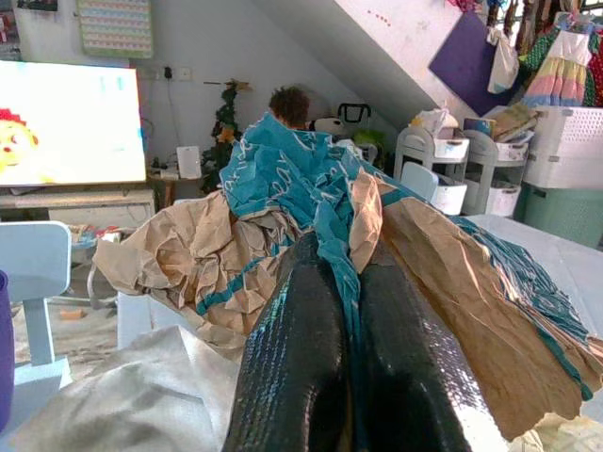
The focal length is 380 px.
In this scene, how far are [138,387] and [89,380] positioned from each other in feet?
0.118

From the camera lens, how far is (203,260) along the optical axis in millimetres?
126

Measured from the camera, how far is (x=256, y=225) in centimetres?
12.3

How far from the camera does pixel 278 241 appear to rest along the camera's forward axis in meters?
0.117

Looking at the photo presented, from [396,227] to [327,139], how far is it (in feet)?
0.111

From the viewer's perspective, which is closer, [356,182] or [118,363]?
[356,182]

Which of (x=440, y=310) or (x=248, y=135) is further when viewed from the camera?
(x=248, y=135)

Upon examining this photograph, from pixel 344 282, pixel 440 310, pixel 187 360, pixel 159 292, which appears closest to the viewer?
pixel 344 282

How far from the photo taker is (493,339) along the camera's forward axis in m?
0.088

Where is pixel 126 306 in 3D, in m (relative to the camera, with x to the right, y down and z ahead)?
(-0.174, 0.089, 0.388)

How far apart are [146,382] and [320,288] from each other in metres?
0.265

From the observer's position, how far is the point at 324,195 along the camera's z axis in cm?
10.4

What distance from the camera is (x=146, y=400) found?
0.267 metres

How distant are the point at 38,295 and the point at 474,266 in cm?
107.2

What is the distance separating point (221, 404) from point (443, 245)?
0.217 meters

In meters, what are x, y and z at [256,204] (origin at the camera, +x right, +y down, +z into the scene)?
(-0.014, -0.004, 0.124)

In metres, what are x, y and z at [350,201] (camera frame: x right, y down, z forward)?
(0.012, -0.004, 0.087)

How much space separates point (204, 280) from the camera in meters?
0.123

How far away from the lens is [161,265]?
0.415 ft

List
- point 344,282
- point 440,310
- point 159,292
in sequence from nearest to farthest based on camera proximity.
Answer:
point 344,282
point 440,310
point 159,292

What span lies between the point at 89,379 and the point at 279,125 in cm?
25.8

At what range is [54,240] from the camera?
3.005 feet

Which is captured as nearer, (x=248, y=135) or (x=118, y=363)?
(x=248, y=135)
